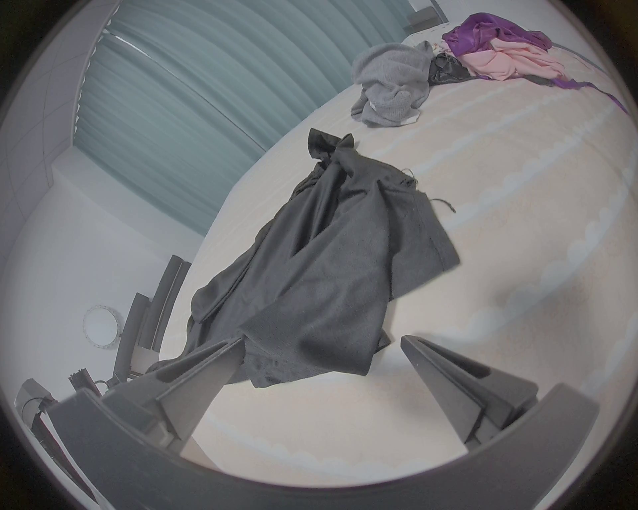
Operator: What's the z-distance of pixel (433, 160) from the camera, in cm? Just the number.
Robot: 14.7
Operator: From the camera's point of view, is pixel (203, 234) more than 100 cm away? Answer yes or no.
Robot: yes
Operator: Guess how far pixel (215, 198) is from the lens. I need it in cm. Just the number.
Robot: 174.1
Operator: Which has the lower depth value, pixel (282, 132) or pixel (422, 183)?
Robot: pixel (422, 183)
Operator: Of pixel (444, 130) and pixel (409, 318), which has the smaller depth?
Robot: pixel (409, 318)
